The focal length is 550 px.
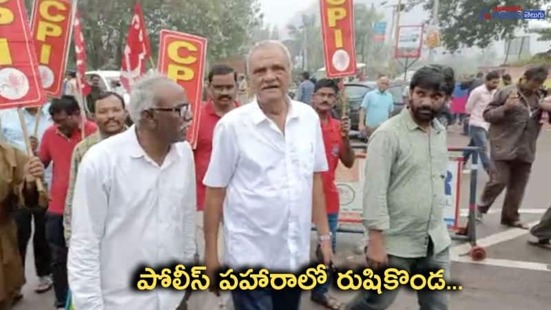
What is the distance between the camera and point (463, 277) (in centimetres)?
482

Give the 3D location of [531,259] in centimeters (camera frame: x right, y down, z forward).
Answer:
(245, 100, 526)

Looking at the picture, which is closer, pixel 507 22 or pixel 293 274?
pixel 293 274

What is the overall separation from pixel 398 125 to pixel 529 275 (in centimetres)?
279

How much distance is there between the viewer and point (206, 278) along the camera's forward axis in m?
2.58

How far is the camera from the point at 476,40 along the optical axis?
29.0 meters

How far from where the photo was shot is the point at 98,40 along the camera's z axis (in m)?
24.9

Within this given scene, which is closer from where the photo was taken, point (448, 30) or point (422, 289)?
point (422, 289)

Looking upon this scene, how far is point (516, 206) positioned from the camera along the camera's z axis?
247 inches

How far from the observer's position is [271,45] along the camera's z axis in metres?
2.47

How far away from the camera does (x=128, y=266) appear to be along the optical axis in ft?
7.31

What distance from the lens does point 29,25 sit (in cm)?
389

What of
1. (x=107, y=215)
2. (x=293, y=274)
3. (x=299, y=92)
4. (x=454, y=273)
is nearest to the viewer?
(x=107, y=215)

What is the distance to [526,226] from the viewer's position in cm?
623

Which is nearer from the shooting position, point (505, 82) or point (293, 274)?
point (293, 274)

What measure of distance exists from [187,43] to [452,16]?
1082 inches

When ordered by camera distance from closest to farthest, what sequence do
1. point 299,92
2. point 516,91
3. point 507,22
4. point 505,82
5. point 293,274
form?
point 293,274, point 516,91, point 505,82, point 299,92, point 507,22

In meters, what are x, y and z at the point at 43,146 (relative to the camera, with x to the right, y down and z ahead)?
(-1.81, -0.07, 4.28)

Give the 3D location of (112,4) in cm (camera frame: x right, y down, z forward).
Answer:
(-718, -663, 2419)

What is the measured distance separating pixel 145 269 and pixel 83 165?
487 millimetres

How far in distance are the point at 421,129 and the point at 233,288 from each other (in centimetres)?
129

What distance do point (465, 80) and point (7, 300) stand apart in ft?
58.2

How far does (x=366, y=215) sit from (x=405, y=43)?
679 inches
